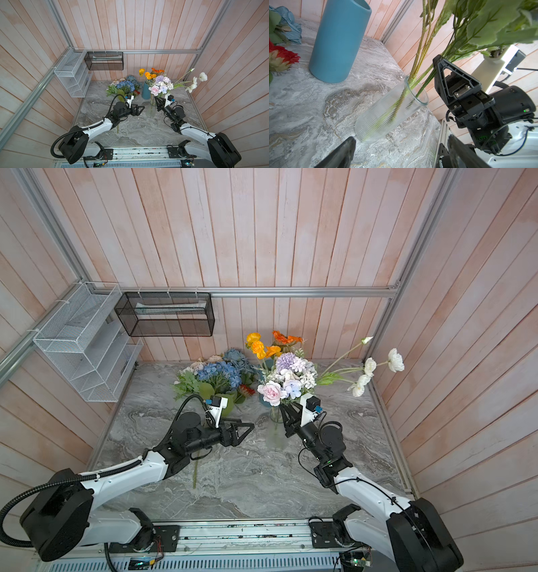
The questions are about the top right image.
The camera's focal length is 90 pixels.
tool tip to the blue vase located at (338, 41), in tool frame
1. right: 13.2 cm / down: 7.7 cm / forward: 16.5 cm
2. right: 13.2 cm / up: 7.7 cm / forward: 16.5 cm
3. left: 13.2 cm / down: 7.7 cm / forward: 16.5 cm
4. left: 13.2 cm / up: 7.7 cm / forward: 16.5 cm
Answer:
4.
